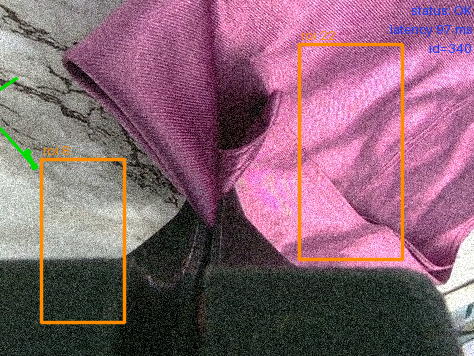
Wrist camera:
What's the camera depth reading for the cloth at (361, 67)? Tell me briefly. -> Its depth is about 0.134 m.
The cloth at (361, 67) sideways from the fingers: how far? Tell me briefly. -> Looks like 0.050 m to the right.
